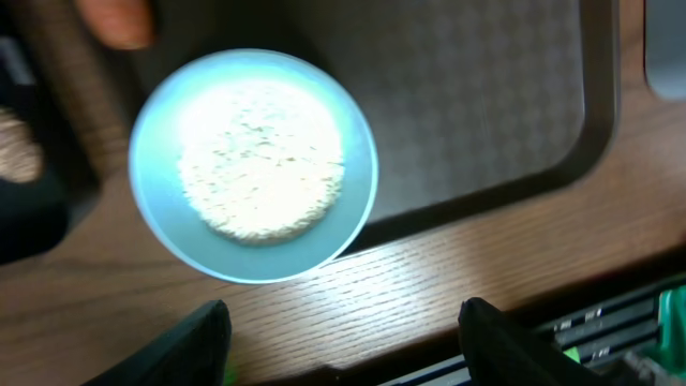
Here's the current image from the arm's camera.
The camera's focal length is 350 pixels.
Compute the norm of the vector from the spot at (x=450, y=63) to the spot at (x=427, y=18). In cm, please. 3.1 cm
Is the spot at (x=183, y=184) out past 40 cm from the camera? No
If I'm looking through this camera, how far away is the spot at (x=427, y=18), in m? 0.210 m
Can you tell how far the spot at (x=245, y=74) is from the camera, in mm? 175 mm
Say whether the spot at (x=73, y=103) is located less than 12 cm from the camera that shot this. No
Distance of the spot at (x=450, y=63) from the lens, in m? 0.219 m
